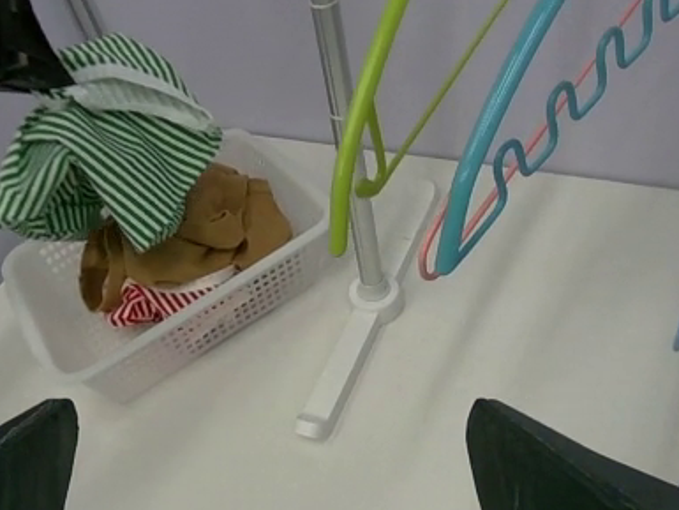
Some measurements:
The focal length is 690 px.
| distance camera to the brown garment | 74.2 centimeters. |
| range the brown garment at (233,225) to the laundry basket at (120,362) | 18.9 centimeters. |
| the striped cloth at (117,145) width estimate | 15.9 centimeters. |
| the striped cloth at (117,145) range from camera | 64.3 centimeters. |
